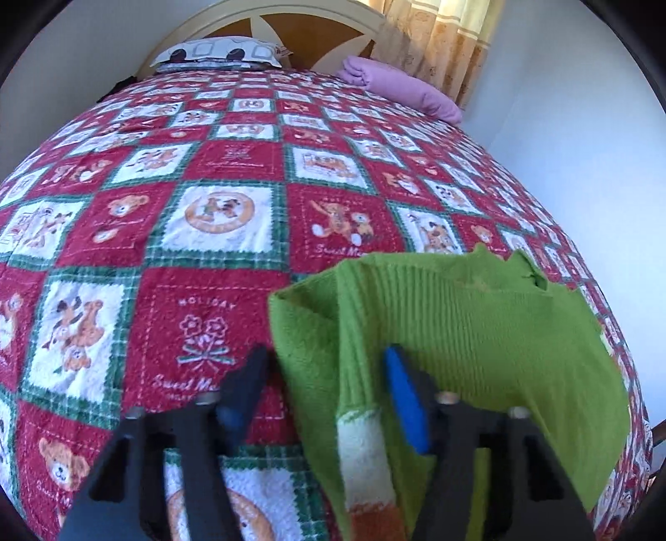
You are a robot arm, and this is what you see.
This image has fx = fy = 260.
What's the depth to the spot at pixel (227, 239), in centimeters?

14.9 centimeters.

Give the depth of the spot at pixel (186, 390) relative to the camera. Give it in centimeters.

9.7 centimeters.

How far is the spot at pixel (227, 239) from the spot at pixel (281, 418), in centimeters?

10.8 centimeters.

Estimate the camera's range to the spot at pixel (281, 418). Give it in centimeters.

10.3 centimeters.

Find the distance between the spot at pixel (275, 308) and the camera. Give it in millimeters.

119 millimeters.

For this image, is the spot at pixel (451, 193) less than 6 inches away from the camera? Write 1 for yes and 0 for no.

0

